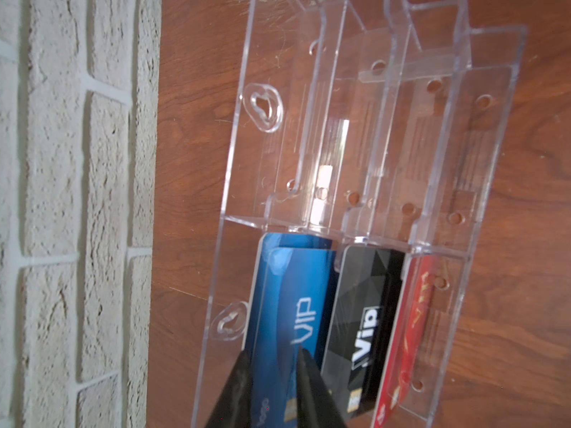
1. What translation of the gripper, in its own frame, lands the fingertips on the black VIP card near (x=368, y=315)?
right by 4cm, up by 0cm, forward by 2cm
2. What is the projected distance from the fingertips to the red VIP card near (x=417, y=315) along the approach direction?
4cm
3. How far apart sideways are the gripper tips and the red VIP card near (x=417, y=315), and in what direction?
right by 9cm
